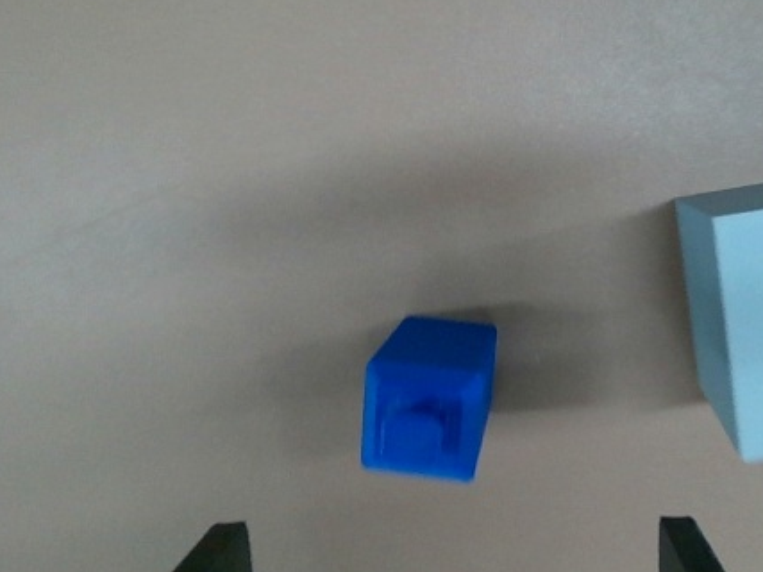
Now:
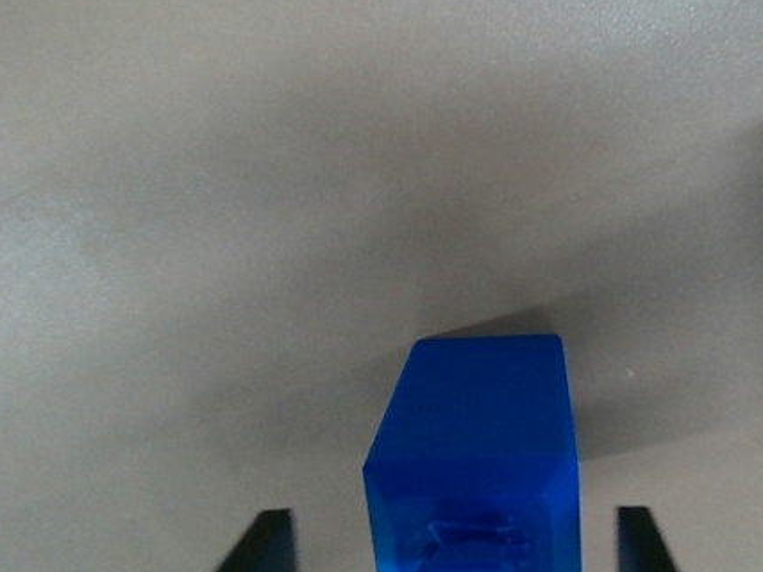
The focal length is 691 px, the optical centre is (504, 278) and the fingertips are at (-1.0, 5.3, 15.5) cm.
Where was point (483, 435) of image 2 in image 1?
[436, 360]
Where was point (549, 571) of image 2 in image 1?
[457, 439]
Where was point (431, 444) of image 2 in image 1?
[407, 359]
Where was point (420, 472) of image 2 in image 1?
[400, 370]
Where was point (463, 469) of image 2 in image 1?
[422, 372]
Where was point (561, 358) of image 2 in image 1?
[494, 337]
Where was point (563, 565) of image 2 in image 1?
[466, 439]
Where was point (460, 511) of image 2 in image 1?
[415, 395]
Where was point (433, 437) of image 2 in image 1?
[409, 356]
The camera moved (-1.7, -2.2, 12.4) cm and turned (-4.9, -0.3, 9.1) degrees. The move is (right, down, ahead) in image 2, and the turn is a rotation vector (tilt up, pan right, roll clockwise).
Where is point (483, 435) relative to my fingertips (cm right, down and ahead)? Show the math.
Match in image 1: (436, 360)
Lens distortion: small
Without the rotation = (436, 360) rotated by (4.9, 0.3, -9.1) degrees = (449, 310)
Shift in y = 310 - 435 = -125 px
Pixels from centre = 310 - 278 = 32 px
Depth = (focal length * move down - pixels from centre * move ahead) / shift = (691 * (-2.2) - 32 * 12.4) / (-125) = (-1520.2 - 396.8) / (-125) = -1917 / (-125) = 15.3 cm
Right of the camera = (x - centre x) * depth / focal length = (483 - 504) * 15.3 / 691 = -0.5 cm
Down from the camera = (y - centre y) * depth / focal length = (435 - 278) * 15.3 / 691 = 3.5 cm
Offset = (right, down, depth) - fingertips = (-0.5, 3.5, 15.3) - (-1.0, 5.3, 15.5) = (0.5, -1.8, -0.2) cm
Between the fingers? no
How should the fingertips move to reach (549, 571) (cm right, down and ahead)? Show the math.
Match in image 1: (457, 439)
Lens distortion: small
Without the rotation = (457, 439) rotated by (4.9, 0.3, -9.1) degrees = (482, 383)
Shift in y = 383 - 571 = -188 px
Pixels from centre = 383 - 278 = 105 px
Depth = (focal length * move down - pixels from centre * move ahead) / shift = (691 * (-2.2) - 105 * 12.4) / (-188) = (-1520.2 - 1302) / (-188) = -2822.2 / (-188) = 15.0 cm
Right of the camera = (x - centre x) * depth / focal length = (549 - 504) * 15.0 / 691 = 1.0 cm
Down from the camera = (y - centre y) * depth / focal length = (571 - 278) * 15.0 / 691 = 6.4 cm
Offset = (right, down, depth) - fingertips = (1.0, 6.4, 15.0) - (-1.0, 5.3, 15.5) = (2.0, 1.1, -0.5) cm
Between the fingers? maybe
